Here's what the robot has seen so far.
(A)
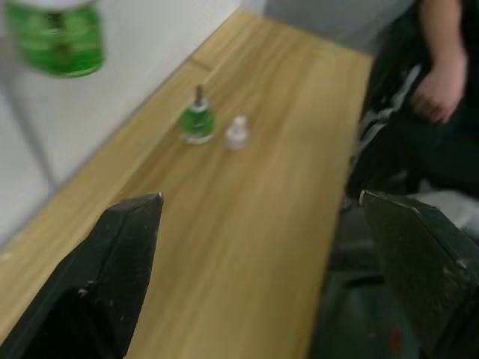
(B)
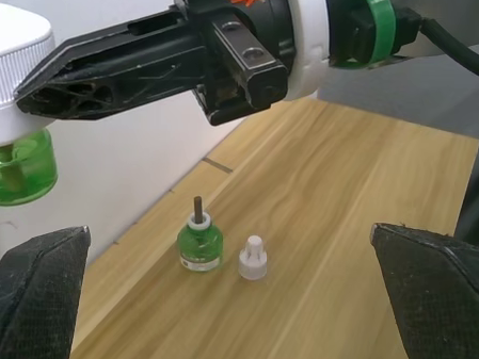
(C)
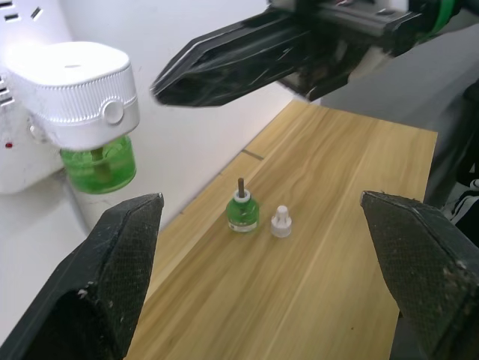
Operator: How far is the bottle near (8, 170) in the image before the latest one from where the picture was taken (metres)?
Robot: 0.182
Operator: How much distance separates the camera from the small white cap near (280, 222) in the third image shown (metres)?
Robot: 0.386
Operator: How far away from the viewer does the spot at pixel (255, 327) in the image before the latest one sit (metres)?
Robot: 0.350
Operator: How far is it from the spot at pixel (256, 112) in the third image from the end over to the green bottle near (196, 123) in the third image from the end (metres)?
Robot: 0.107
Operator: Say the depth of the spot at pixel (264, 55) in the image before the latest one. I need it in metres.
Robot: 0.132
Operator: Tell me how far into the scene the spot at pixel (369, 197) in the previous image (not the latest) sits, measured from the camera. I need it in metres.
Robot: 0.494
